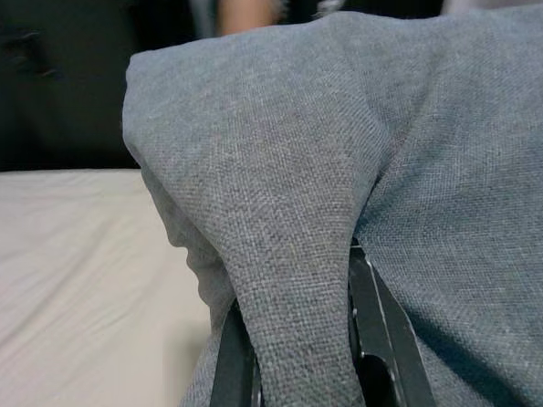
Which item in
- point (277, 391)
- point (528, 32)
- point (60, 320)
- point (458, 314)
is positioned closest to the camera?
point (277, 391)

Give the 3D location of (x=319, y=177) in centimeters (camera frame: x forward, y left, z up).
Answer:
(8.3, -1.1, 0.6)

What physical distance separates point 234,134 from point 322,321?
0.051 metres

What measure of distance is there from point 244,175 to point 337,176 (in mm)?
21

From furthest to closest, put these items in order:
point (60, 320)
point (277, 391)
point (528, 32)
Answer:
1. point (60, 320)
2. point (528, 32)
3. point (277, 391)

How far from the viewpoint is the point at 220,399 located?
0.060m

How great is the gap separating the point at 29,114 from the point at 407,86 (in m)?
0.921

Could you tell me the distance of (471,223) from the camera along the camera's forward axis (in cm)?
10.0

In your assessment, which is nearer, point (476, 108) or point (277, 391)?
point (277, 391)

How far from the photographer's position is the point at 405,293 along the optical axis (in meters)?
0.091

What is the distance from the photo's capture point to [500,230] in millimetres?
98

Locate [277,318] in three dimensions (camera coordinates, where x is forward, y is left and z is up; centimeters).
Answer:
(6.6, -0.1, -2.0)

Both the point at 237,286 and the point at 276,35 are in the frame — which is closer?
the point at 237,286

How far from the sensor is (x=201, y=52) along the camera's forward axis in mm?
143

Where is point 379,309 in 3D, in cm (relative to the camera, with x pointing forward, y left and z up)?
(7.0, -2.0, -2.0)

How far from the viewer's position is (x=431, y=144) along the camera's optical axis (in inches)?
4.18

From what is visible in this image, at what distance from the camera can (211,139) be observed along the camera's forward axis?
9.5cm

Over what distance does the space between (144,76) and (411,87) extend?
10.1cm

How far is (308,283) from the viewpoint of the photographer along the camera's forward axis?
69mm

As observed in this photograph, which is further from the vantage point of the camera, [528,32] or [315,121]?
[528,32]

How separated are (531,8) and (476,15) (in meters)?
0.029

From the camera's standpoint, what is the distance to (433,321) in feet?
0.280
